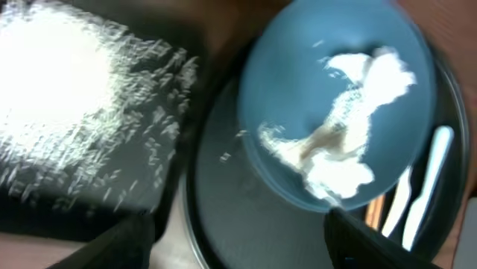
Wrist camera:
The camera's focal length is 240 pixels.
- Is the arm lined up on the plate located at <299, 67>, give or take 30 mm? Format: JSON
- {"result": false}
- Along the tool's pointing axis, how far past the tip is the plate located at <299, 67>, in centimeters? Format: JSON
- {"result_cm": 18.6}
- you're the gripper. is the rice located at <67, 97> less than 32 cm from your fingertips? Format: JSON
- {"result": true}
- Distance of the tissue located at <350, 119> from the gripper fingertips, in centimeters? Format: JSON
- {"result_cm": 22.3}
